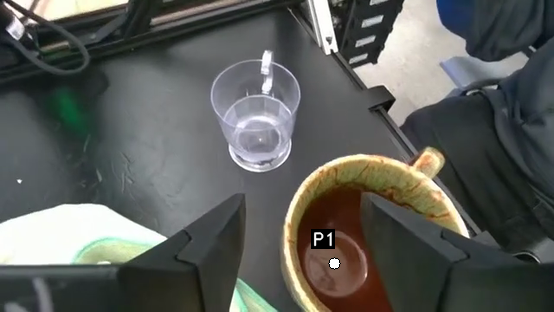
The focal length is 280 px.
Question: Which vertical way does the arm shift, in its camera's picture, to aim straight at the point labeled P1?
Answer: down

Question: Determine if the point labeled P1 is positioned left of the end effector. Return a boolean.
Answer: false

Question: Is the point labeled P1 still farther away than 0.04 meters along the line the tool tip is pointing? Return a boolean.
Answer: true

